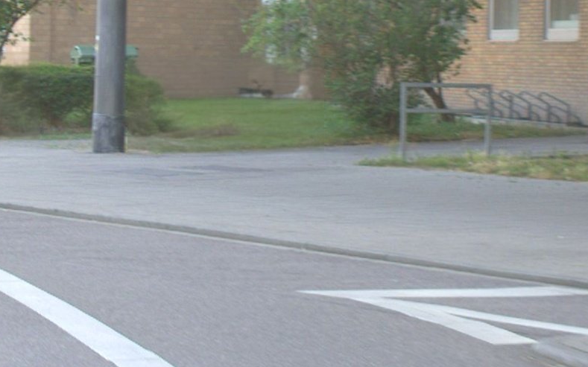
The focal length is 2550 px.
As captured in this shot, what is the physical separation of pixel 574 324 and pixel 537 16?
3283 cm

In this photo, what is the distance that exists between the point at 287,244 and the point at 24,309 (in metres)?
5.28

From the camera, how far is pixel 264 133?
34.9 metres

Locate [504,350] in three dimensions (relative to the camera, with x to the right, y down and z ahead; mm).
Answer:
(1014, 800, 12470)

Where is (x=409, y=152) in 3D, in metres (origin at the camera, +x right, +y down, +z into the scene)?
(1.35, -0.37, 30.18)

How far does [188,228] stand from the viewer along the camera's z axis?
20427mm

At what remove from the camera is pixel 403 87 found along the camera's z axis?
119 feet

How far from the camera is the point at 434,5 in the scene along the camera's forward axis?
3653 cm

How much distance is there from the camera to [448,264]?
17973 mm

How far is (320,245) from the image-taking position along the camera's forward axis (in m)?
19.3

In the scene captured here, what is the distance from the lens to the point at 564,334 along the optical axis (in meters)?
13.3

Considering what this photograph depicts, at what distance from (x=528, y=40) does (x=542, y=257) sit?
27.2 metres

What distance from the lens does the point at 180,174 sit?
2754 cm

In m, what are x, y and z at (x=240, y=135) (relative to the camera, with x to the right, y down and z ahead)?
(-0.72, -0.65, 34.46)

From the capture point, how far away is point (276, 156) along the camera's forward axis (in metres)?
31.3
